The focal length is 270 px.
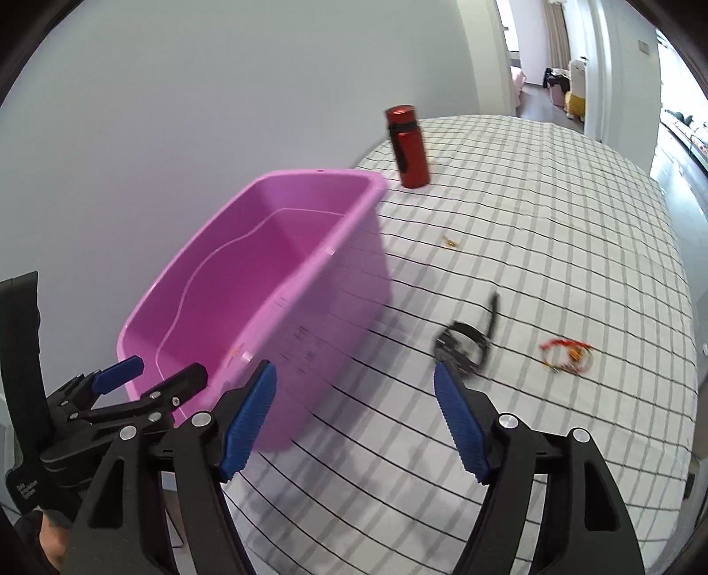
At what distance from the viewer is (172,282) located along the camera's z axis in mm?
322

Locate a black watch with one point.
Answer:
(465, 347)

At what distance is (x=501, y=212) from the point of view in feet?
1.452

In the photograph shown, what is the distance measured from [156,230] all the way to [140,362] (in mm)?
283

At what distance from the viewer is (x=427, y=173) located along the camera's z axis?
1.763ft

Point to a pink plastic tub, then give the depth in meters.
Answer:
[310, 274], 0.210 meters

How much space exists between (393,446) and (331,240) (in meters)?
0.236

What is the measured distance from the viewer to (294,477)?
0.288 metres

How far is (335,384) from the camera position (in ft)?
1.154

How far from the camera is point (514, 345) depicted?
304 millimetres

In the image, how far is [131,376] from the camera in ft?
0.560

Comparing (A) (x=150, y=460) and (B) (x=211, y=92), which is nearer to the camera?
(A) (x=150, y=460)

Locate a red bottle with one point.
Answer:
(407, 146)

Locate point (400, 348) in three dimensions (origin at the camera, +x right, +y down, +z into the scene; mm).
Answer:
(60, 62, 354)

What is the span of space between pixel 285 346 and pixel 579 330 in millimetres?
371

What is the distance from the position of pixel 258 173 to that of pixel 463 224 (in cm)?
40.9

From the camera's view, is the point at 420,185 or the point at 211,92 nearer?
the point at 211,92

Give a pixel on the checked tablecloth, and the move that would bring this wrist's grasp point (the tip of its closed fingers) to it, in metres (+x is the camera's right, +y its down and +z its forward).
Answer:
[553, 221], offset (0.368, -0.186, 0.262)

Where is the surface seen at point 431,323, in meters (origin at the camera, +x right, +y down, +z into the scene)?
(0.104, 0.029, 0.361)

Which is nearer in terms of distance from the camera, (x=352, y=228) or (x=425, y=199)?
(x=352, y=228)

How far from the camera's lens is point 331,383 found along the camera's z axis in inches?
13.32
